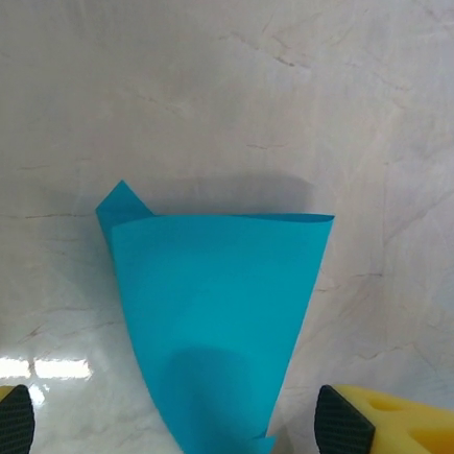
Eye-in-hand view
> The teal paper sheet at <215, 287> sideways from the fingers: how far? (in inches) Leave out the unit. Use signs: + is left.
-0.6
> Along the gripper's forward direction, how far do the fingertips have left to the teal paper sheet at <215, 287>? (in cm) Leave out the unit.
4.7
